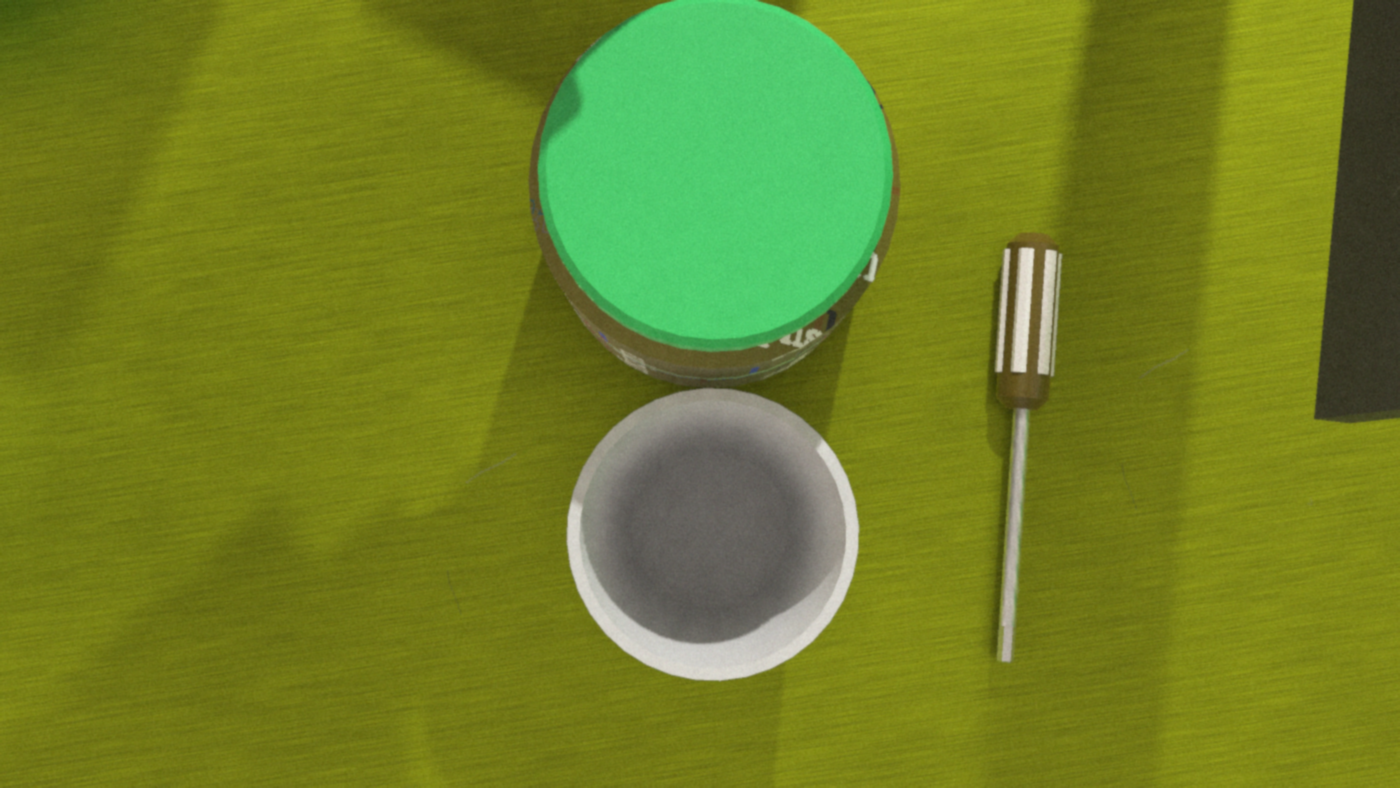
Find the depth of the jar at x=714, y=189. Tell me briefly. I'd estimate 0.482m.
How much is the distance from the surface at x=381, y=741 to the cup at x=712, y=534? Tell me briefly. About 0.111m, straight-line.
Find the distance between the cup at x=712, y=534 and the camera. Tell me briefly. Roughly 0.592m.
Tell me how far into the scene the screwdriver at x=1023, y=386 sits, measured from the camera. Tell me briefly. The camera is 0.583m from the screwdriver at x=1023, y=386.
i need the depth for the surface at x=381, y=741
Tell me briefly. Roughly 0.593m.
From this vantage point, how far off is the surface at x=1057, y=375? Tell me briefly. Approximately 0.599m.
I want to know how far the surface at x=641, y=215 is from the camera. Tell me briefly. Depth: 0.481m.
Would you say the surface at x=661, y=215 lies more than 1m from where the camera is? True or false? false
